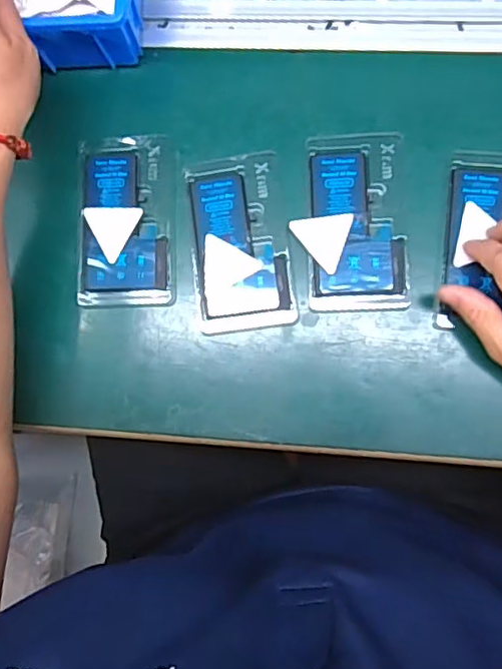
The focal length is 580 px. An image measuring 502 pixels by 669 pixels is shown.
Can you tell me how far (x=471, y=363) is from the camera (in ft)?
1.337

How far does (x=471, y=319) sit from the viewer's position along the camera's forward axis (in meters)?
0.376

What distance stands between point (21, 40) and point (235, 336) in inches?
9.25

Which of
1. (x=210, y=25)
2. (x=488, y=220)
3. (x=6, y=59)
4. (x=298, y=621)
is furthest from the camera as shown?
(x=210, y=25)

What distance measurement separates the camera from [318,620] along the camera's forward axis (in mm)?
266

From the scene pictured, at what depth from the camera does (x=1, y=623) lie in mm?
273

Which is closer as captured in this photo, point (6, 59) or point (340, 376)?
point (6, 59)

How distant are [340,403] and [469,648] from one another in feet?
0.601

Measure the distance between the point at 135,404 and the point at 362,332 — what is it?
6.76 inches

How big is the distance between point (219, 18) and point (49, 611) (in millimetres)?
419

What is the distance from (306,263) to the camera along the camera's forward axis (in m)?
0.417

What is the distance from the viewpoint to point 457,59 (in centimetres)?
42.6

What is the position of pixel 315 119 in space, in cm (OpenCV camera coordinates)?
(4.7, -15.9, 42.4)

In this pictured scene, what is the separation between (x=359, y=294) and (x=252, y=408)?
0.111 meters

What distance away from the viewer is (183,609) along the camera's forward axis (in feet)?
0.923

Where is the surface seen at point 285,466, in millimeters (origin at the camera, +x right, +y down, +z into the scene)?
(32, 124, 555)

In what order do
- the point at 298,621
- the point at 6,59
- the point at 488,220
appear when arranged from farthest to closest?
1. the point at 488,220
2. the point at 6,59
3. the point at 298,621

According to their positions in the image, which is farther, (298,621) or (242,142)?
(242,142)

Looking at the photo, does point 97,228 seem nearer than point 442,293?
No

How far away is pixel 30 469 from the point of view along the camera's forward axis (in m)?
1.110

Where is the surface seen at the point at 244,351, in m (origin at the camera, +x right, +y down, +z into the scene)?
(-0.004, 0.011, 0.422)

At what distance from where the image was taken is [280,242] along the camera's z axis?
41.9 centimetres

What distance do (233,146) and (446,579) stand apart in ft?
1.031
